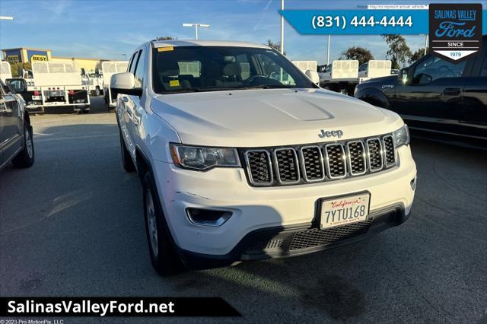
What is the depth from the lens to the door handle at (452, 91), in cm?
564.5
